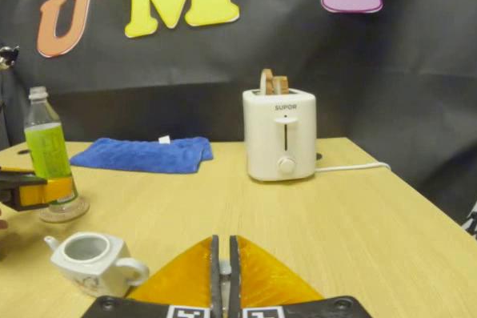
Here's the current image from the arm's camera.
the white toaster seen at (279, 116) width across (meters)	0.128
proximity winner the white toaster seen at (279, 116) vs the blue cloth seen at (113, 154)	white toaster
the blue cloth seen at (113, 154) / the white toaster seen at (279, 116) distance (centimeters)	42.4
